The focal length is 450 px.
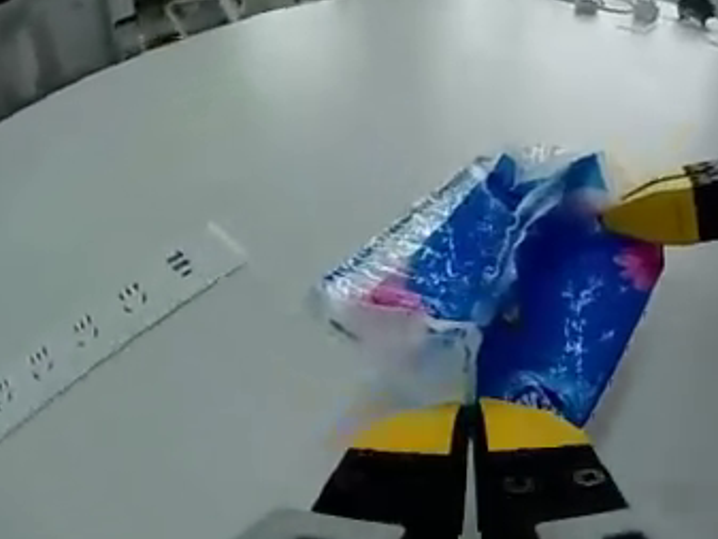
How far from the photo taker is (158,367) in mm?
238

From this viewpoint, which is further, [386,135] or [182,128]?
[182,128]

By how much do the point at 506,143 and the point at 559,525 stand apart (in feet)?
1.216

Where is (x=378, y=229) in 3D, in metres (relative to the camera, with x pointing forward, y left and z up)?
(0.308, -0.013, 0.028)

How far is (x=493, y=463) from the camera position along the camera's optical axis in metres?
0.084

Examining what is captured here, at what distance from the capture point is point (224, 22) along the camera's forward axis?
2085mm

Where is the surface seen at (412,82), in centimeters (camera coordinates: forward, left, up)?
(49.2, -5.7, 21.8)

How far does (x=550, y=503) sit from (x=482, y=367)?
6.9 centimetres

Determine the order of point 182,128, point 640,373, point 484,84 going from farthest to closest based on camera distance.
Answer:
point 484,84 > point 182,128 > point 640,373

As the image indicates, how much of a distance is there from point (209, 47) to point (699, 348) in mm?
753

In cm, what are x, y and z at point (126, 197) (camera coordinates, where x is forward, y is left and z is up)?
(35.9, 21.0, 5.4)

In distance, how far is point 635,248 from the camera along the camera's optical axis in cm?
17.1

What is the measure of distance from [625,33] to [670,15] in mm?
439

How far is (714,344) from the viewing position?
0.206 meters

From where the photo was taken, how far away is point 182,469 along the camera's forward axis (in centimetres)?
19.4

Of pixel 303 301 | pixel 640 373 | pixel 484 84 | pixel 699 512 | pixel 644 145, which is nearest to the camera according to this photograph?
pixel 699 512

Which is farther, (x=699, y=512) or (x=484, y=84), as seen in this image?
(x=484, y=84)

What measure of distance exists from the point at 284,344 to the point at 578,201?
168mm

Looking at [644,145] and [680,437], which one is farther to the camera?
[644,145]

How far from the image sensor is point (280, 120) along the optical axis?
1.429 ft

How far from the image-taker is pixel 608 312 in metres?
0.151

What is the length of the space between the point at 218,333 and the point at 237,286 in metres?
0.037

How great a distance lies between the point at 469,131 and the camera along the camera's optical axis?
39.8 centimetres
